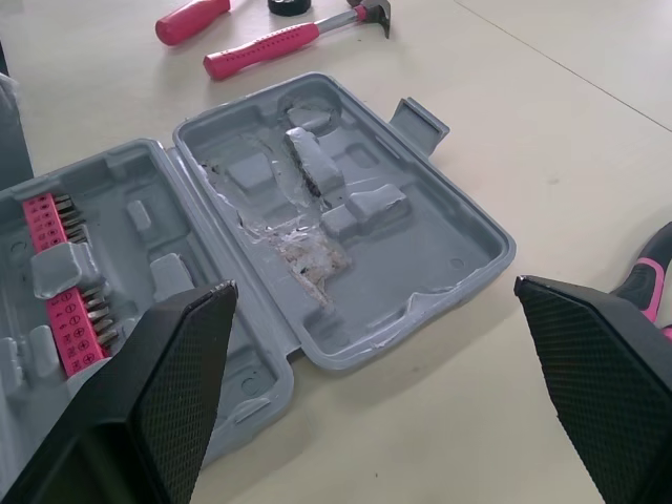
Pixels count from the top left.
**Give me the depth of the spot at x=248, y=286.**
~203 mm.

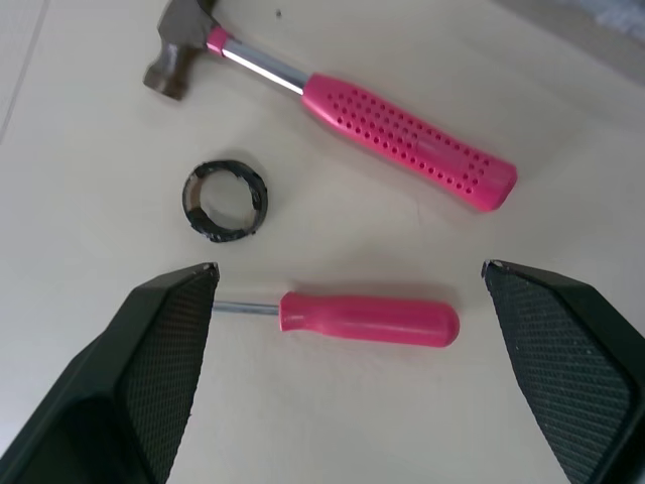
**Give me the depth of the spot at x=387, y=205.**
~199 mm.

